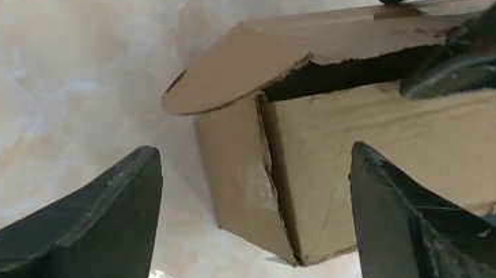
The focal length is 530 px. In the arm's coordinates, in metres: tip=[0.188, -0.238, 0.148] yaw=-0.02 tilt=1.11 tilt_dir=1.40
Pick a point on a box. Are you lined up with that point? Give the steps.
Box: pixel (284, 144)
Spot straight below the gripper: (179, 181)
Gap right in the picture ≈ 0.017 m
Gap up in the picture ≈ 0.007 m
Picture right, in the arm's axes = (cos(yaw), sin(yaw)) = (cos(-0.02), sin(-0.02)) = (1.000, -0.020)
Picture up, in the arm's axes = (-sin(yaw), cos(yaw)) = (0.020, 1.000)
Move = gap right · picture right + gap up · picture up = 0.017 · (1.000, -0.020) + 0.007 · (0.020, 1.000) = (0.017, 0.007) m
Target = tip + move = (0.188, -0.238) + (0.017, 0.007) = (0.205, -0.231) m
Length of the move = √(0.017² + 0.007²) = 0.018 m
Lined up (within 0.02 m)? 0.018 < 0.02, so yes
